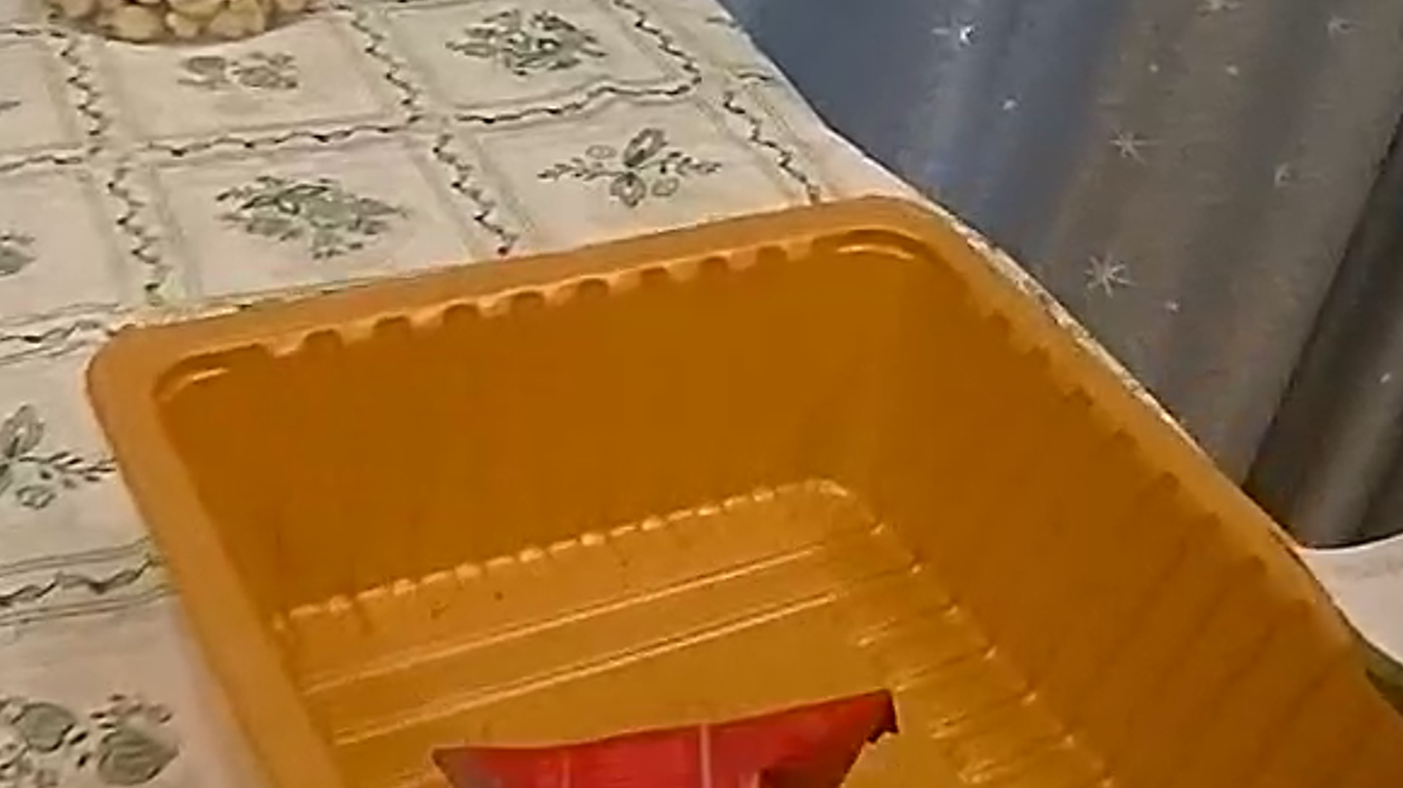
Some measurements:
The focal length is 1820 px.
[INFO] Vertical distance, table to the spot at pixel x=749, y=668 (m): 0.000
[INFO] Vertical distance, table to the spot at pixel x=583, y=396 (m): 0.034
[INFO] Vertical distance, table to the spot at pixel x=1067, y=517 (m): 0.037
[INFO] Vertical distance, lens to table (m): 0.286
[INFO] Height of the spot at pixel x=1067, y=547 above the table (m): 0.032
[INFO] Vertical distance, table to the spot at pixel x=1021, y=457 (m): 0.039
